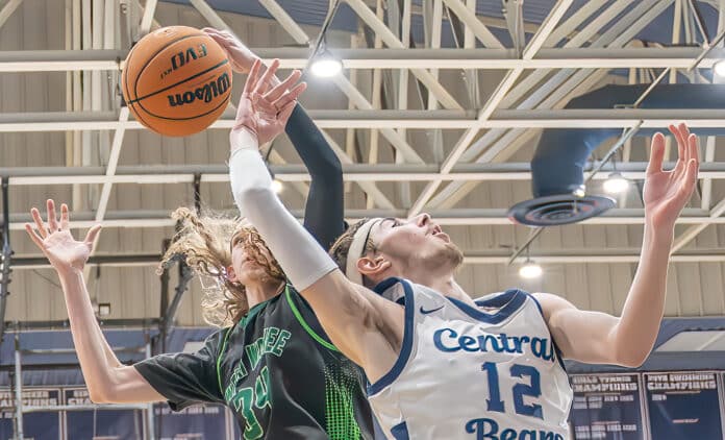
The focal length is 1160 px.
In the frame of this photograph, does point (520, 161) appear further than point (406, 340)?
Yes

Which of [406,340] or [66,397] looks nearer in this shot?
[406,340]

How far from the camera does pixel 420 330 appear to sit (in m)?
2.91

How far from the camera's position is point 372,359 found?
9.41 feet

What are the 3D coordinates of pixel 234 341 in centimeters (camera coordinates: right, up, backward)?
(-43, -41, -393)

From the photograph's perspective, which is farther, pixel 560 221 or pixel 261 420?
pixel 560 221

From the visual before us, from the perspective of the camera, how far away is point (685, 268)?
17094 mm

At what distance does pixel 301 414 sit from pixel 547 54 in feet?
21.7

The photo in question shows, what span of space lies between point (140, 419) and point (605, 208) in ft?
22.0

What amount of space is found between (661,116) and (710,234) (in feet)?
21.3

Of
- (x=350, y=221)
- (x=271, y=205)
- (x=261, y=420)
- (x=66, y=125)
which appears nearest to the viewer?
(x=271, y=205)

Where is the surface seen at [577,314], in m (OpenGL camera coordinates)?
(0.56, -0.24, -2.99)

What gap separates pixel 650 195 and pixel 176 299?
9021 millimetres

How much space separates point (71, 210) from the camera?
45.5 feet

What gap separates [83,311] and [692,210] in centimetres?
1121

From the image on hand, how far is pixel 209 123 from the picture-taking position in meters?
4.52

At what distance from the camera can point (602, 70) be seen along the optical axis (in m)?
12.0

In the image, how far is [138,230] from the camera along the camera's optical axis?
1538 cm

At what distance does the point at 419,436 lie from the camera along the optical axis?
280 centimetres

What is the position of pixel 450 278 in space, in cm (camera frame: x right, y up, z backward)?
(24, -16, -319)

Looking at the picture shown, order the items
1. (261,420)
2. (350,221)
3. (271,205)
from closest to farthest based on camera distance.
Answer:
1. (271,205)
2. (261,420)
3. (350,221)

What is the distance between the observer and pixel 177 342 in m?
15.5

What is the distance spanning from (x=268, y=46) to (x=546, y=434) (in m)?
12.5
